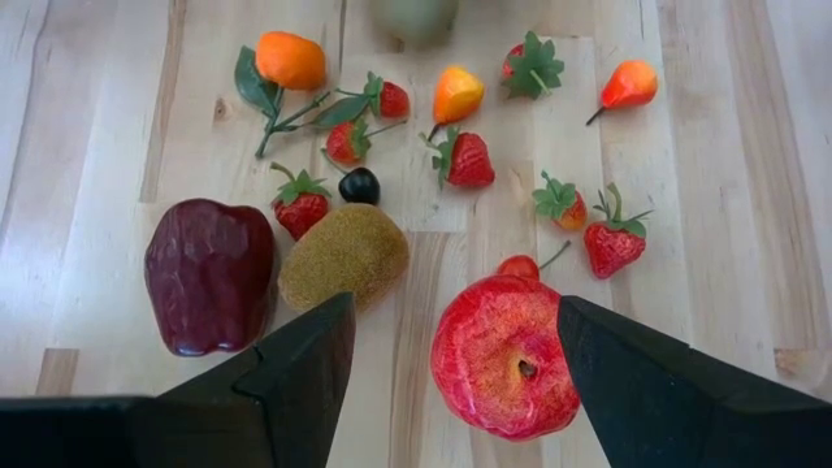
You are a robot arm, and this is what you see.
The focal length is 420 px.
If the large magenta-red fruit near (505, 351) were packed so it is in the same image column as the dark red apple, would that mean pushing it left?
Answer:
Yes
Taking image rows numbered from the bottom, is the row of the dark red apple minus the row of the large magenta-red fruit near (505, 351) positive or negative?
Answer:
Positive
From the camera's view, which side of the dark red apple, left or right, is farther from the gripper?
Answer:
Left
